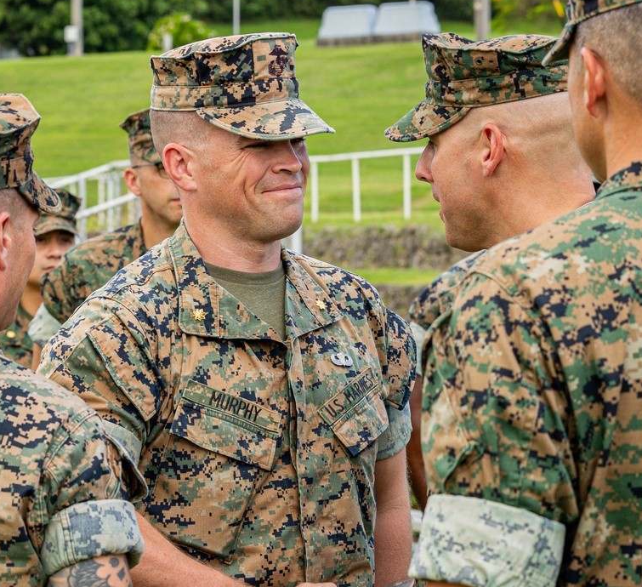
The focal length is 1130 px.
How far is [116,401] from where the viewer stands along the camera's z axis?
2.90m

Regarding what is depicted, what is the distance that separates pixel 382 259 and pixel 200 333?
37.4ft

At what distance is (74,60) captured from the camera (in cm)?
3888

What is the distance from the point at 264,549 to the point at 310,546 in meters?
0.13

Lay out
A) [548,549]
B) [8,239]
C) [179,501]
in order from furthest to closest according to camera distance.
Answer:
1. [179,501]
2. [8,239]
3. [548,549]

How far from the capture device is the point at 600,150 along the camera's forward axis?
216cm

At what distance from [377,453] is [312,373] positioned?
1.33 ft

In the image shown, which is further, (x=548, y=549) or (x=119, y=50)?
(x=119, y=50)

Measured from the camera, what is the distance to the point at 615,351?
1.91 meters

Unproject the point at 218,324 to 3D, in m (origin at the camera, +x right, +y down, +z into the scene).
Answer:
(-0.28, 0.09, 3.11)

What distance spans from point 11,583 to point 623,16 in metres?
1.58

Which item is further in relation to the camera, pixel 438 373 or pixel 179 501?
pixel 179 501

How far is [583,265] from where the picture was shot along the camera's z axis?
1.95 m

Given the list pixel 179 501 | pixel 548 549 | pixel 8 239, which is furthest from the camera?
pixel 179 501

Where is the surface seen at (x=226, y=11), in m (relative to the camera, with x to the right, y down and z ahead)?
(-5.54, -16.53, 66.55)

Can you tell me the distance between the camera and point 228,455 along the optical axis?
9.87 feet

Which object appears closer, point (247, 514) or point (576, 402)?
point (576, 402)

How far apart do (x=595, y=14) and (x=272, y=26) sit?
209 feet

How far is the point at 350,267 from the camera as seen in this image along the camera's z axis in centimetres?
1434

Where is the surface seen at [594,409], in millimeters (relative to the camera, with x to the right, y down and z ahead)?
(463, 196, 1920)

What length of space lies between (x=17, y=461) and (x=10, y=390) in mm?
158

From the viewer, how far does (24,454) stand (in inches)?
86.9

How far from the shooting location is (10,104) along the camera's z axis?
266cm
